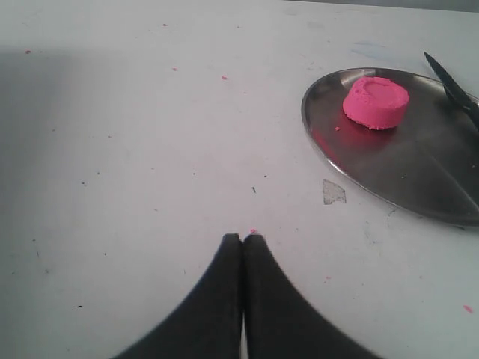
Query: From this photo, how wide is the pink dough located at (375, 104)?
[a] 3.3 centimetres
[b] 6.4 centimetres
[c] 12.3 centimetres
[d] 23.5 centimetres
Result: [b] 6.4 centimetres
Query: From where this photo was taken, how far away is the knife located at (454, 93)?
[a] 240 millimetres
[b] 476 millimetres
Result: [b] 476 millimetres
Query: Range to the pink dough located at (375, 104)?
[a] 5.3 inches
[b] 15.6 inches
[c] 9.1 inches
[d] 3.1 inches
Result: [b] 15.6 inches
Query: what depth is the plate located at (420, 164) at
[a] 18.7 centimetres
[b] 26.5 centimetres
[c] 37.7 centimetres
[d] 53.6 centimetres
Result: [c] 37.7 centimetres
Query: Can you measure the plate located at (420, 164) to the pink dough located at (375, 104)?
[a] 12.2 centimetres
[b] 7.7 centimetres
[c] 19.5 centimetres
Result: [b] 7.7 centimetres
